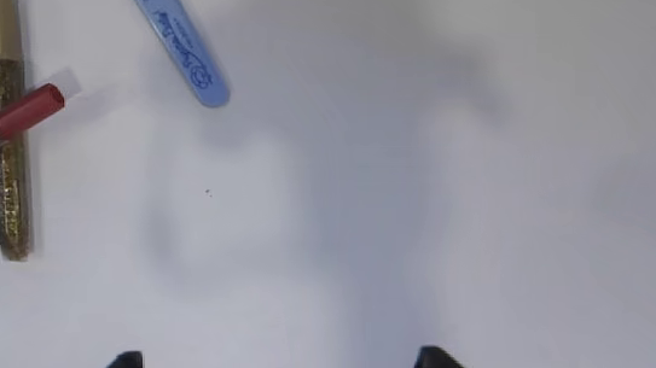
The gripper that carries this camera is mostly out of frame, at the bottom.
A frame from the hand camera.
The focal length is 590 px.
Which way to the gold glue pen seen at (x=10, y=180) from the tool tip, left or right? Left
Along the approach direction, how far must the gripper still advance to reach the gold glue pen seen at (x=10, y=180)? 18.2 centimetres
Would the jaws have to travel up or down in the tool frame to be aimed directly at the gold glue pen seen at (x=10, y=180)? Down
